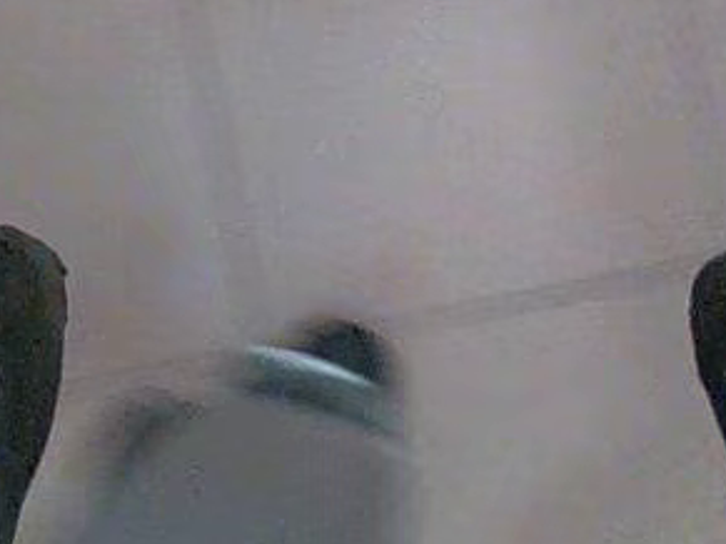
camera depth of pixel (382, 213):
63.4 centimetres
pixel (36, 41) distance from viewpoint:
62.0 centimetres
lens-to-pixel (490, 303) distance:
64.2 centimetres
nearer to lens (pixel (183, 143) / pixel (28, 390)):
pixel (28, 390)
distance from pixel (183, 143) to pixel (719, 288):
55.2 centimetres
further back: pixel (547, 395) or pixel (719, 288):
pixel (547, 395)
